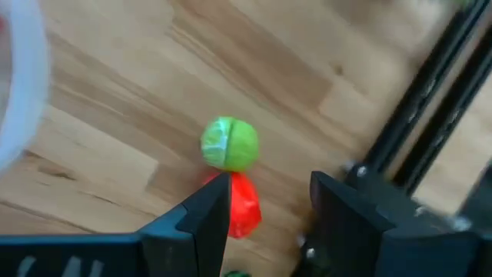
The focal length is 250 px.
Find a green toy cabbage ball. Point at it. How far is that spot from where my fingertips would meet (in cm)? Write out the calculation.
Where the fingertips would meet: at (275, 182), depth ≈ 10.9 cm
Green toy cabbage ball: at (229, 138), depth ≈ 21.7 cm
Forward = object depth − fingertip depth = 21.7 − 10.9 = 10.8 cm
Right of the fingertips ≈ -3.0 cm
Down from the fingertips ≈ -2.0 cm
Straight-line distance = √(forward² + right² + down²) = √(10.8² + (-3.0)² + (-2.0)²) = 11.4 cm
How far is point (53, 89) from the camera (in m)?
0.209
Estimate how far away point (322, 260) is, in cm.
28.0
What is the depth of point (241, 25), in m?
0.240
